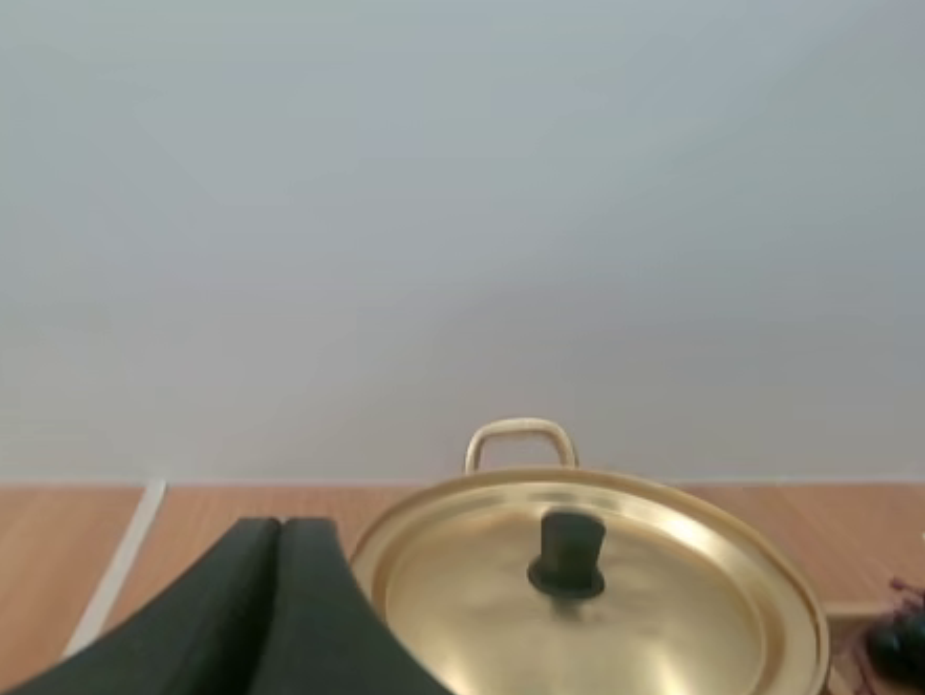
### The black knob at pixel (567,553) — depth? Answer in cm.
28.4 centimeters

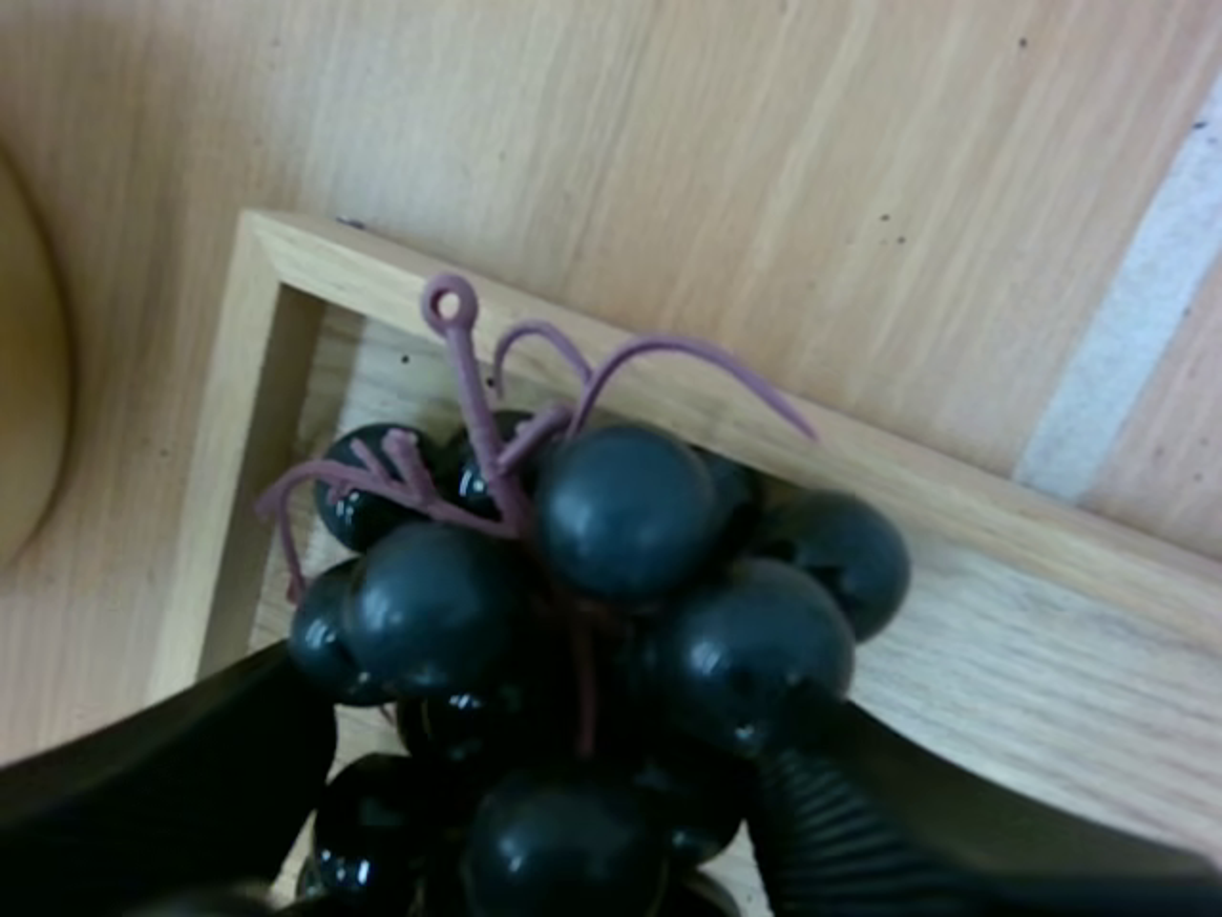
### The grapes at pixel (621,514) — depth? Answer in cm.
7.3 centimeters

